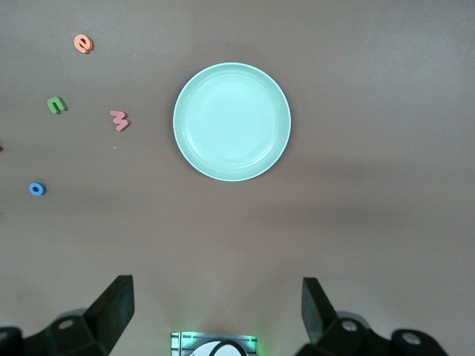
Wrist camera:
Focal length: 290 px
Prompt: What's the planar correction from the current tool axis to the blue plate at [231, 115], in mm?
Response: Right: 1 mm, up: 131 mm.

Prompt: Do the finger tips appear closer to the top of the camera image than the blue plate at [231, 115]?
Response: No.

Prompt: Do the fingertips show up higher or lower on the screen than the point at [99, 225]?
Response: Lower.

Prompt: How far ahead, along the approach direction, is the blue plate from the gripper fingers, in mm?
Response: ~351 mm.

